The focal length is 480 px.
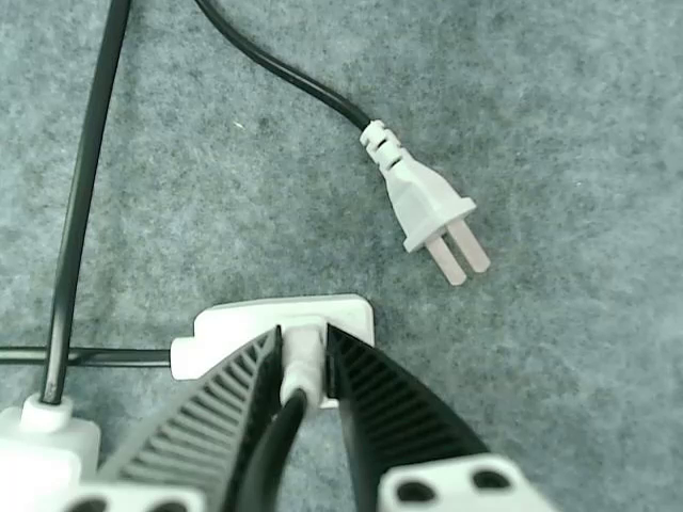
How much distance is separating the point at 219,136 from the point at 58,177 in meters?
0.048

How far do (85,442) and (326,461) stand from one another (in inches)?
2.78

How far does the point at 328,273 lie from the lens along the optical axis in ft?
0.491

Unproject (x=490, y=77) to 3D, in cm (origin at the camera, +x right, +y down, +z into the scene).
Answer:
(4.5, -5.5, 14.7)

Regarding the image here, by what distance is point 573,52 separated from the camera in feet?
0.485

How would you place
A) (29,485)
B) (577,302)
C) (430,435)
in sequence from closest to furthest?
1. (430,435)
2. (29,485)
3. (577,302)

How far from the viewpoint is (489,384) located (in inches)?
6.15

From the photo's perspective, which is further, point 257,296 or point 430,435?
point 257,296

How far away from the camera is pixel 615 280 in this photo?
155mm

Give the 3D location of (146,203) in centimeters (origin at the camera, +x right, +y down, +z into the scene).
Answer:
(-5.8, -1.6, 14.5)

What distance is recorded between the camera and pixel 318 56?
143 millimetres

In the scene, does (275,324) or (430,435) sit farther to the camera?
(275,324)

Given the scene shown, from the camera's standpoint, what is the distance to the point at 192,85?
0.467 feet

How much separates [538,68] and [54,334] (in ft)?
0.525

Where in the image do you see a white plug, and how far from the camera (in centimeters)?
(301, 368), 11.5 centimeters

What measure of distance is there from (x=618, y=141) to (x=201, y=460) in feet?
0.486

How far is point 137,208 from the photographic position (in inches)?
5.69

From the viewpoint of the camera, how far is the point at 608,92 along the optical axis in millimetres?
150
